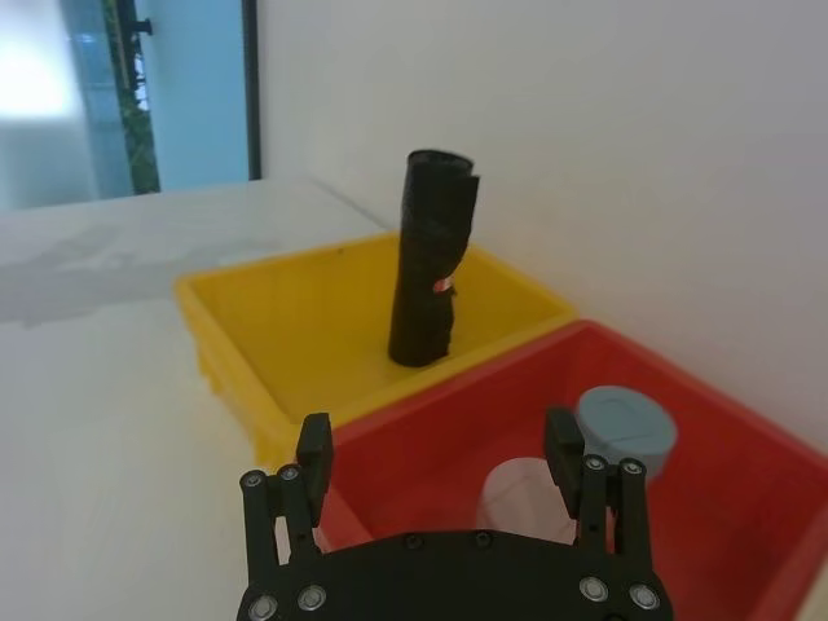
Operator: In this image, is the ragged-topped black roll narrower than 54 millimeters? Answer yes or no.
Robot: Yes.
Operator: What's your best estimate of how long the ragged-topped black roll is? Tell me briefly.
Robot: Tip to tip, the ragged-topped black roll measures about 164 millimeters.
